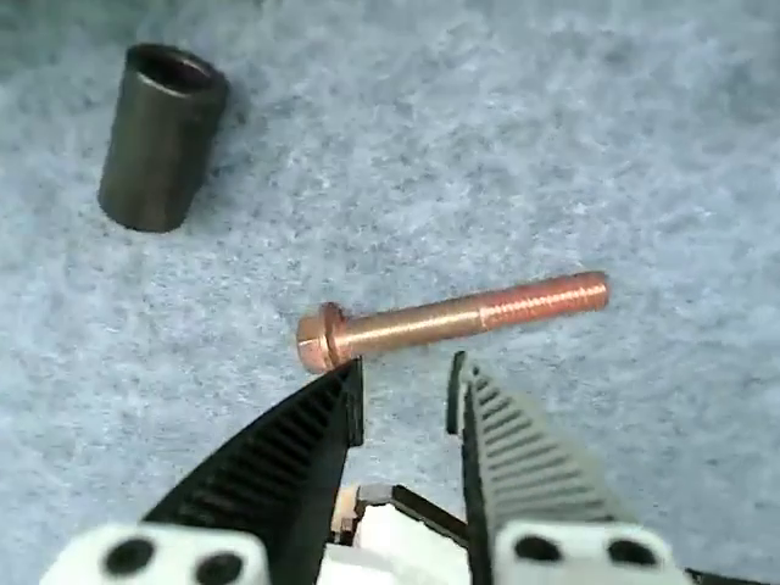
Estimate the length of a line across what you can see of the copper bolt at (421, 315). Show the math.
Actual size ≈ 7.7 cm
Opposite edges: (298, 344), (603, 274)
Apparent size = √((603 − 298)² + (344 − 274)²) = 313 px
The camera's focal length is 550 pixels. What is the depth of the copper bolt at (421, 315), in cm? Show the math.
Depth = focal length × actual size / apparent size = 550 × 7.7 / 313 = 13.5 cm
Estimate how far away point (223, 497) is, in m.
0.085
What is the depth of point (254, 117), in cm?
11.1
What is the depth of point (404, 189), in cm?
11.9
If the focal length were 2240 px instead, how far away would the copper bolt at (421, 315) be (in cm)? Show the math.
Depth = focal length × actual size / apparent size = 2240 × 7.7 / 313 = 55.1 cm
